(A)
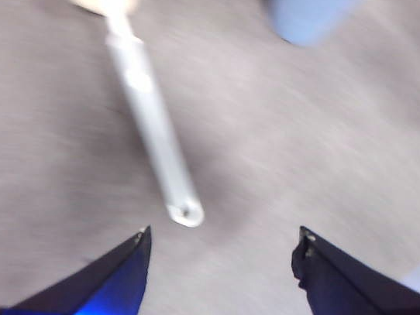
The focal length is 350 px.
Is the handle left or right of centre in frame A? left
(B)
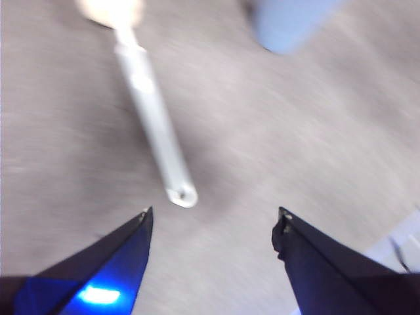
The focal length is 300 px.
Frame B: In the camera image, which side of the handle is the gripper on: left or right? right
